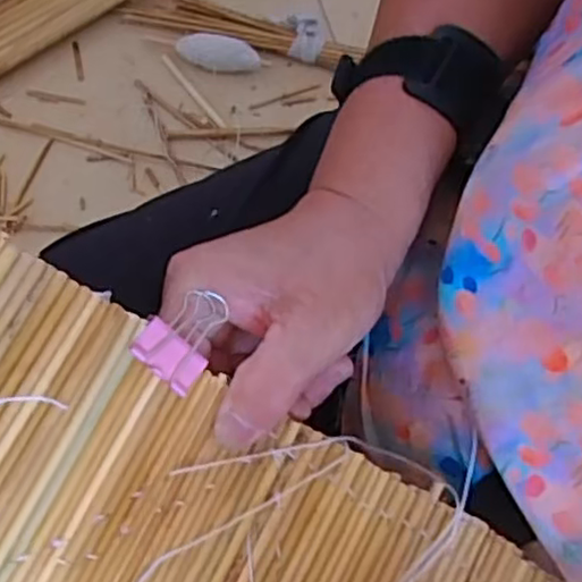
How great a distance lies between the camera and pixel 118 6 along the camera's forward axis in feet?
2.468

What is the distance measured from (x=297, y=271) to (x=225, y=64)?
0.564 metres

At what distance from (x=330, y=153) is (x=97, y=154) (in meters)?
0.483

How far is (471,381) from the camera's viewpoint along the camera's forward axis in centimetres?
31.2

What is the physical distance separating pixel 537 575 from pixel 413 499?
5.8cm

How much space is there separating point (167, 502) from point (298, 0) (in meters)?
0.714

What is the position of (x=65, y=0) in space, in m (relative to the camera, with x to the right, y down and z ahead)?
(-0.240, -0.310, 0.738)

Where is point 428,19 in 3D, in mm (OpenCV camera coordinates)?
(55, -115, 321)

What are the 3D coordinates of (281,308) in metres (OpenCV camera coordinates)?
(-0.005, 0.005, 0.269)

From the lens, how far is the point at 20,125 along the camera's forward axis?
72.8 cm

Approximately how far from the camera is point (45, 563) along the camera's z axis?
0.239m

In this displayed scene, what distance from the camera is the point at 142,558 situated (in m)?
0.252

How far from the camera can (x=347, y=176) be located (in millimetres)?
307

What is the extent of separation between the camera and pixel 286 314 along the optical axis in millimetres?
267

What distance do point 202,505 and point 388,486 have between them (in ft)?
0.230

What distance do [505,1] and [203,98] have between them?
0.494 m

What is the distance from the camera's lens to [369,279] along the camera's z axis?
28.4 cm

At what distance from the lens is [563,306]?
277mm
